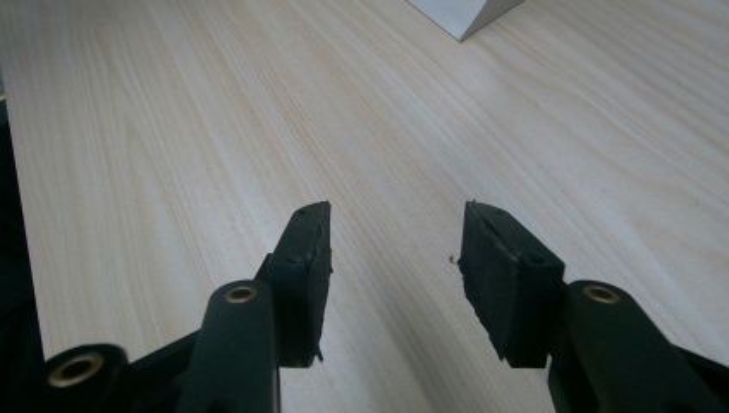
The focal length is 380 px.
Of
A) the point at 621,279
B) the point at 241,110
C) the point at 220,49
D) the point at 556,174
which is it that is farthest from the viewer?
the point at 220,49

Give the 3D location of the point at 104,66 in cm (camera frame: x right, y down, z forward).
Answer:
(-16.8, -9.0, 24.0)

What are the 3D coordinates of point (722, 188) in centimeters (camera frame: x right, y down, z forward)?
(14.4, -0.7, 14.9)

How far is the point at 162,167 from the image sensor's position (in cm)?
19.7

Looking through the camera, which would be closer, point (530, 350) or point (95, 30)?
point (530, 350)

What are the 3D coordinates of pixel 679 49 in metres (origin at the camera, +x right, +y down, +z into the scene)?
(0.152, -0.076, 0.179)

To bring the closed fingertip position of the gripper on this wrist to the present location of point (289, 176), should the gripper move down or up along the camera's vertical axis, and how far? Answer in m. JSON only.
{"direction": "up", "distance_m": 0.021}

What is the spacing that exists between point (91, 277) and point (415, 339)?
0.154 metres

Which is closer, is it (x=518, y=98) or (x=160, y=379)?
(x=160, y=379)

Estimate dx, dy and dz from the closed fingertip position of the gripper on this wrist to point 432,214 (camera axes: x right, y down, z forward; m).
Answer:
(0.021, -0.003, 0.051)

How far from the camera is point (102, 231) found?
0.187 meters

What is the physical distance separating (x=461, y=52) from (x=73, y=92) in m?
0.239

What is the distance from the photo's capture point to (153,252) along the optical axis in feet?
0.581

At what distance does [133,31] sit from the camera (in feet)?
0.819

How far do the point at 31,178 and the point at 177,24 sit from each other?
0.127 meters

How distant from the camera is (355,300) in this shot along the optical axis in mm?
153

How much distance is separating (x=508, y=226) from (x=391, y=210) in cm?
8.6

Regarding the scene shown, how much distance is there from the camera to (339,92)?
200 millimetres

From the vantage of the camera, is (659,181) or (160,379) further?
(659,181)

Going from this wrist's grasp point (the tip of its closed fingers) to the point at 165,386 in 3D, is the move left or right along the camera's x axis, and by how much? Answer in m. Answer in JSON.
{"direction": "left", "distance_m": 0.042}

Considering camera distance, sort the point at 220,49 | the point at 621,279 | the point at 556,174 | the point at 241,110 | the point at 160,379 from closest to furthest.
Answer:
1. the point at 160,379
2. the point at 621,279
3. the point at 556,174
4. the point at 241,110
5. the point at 220,49

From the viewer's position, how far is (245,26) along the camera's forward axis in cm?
23.4

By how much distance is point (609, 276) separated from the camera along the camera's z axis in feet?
0.467

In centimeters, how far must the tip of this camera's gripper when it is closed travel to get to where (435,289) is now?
5.0

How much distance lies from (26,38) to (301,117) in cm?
23.1

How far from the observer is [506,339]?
0.074 meters

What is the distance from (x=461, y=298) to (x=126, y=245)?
0.521 feet
